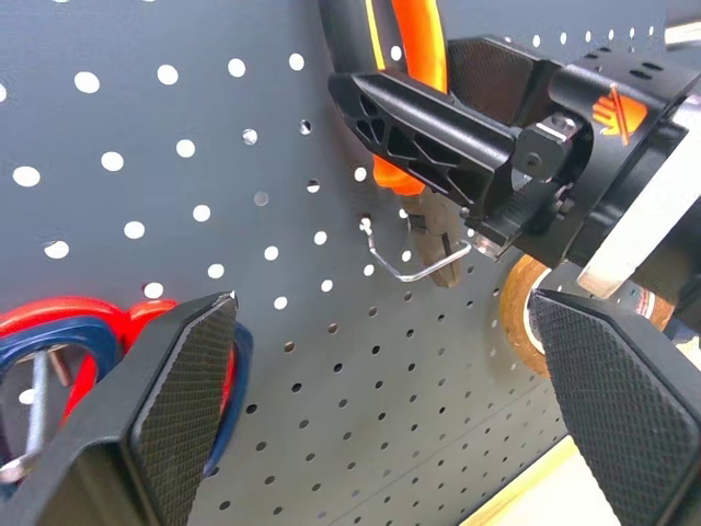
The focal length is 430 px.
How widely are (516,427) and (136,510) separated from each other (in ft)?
1.08

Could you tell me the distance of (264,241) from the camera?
17.4 cm

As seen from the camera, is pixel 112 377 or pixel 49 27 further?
pixel 49 27

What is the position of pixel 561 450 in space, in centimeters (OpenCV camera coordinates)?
(18.8, 16.6, 37.9)

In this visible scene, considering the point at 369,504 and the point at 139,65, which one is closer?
the point at 139,65

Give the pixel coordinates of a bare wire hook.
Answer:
(408, 277)

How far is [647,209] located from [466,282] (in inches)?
5.62

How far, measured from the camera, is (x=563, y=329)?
0.302 ft

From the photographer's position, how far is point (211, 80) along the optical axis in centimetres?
14.7

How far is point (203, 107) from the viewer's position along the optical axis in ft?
0.49

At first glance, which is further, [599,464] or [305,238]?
[305,238]

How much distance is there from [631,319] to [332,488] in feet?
0.70

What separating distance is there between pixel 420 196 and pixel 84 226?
0.12 metres

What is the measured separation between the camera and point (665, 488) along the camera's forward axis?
0.204 ft

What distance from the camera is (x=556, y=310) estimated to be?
0.311ft

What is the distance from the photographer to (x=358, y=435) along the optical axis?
9.50 inches

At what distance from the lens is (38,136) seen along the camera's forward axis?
0.418 feet

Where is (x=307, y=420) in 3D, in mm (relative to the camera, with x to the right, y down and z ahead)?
(-22, 79, 218)
